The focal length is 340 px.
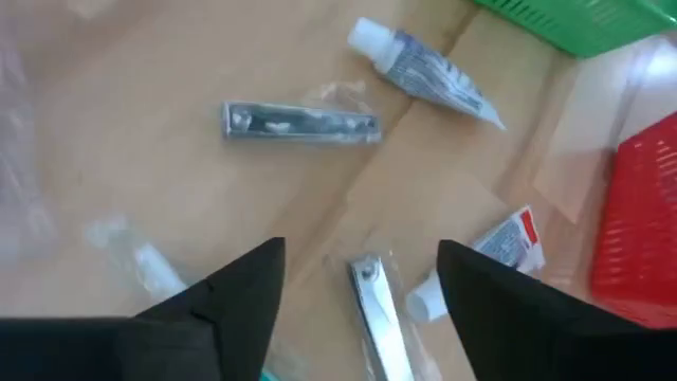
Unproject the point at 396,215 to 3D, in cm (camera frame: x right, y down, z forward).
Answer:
(3.1, 1.2, 17.6)

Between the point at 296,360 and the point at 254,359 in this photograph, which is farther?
the point at 296,360

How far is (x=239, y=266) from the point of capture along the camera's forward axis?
8.3 centimetres

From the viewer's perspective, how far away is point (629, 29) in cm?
22.6

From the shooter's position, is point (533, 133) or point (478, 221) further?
point (533, 133)

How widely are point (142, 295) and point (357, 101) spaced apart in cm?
13.5

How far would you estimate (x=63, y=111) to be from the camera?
0.136 meters

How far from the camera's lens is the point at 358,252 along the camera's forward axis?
163 millimetres

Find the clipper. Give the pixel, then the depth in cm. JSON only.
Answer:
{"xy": [370, 302], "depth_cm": 15.4}

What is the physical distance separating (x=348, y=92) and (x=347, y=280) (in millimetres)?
98

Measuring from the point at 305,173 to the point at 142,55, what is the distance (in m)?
0.090

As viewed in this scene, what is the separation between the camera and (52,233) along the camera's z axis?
0.124 m

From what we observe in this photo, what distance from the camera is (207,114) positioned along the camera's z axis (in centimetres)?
15.5

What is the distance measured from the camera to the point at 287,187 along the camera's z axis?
15.9 cm

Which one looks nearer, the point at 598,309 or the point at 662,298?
the point at 598,309

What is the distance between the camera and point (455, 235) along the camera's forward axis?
185 mm

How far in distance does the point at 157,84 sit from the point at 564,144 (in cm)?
25.3

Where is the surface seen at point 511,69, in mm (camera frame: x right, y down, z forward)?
(122, -86, 238)
